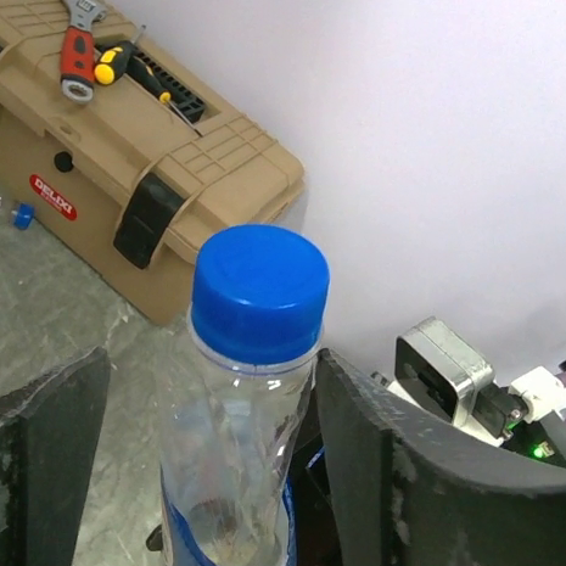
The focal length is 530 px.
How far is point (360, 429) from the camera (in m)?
0.094
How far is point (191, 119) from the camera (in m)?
0.637
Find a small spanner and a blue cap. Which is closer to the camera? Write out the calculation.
Small spanner: pixel (73, 67), depth ≈ 55.0 cm
Blue cap: pixel (261, 270), depth ≈ 11.6 cm
Depths: 11.6 < 55.0
Closer to the camera: blue cap
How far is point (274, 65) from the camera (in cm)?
68.8
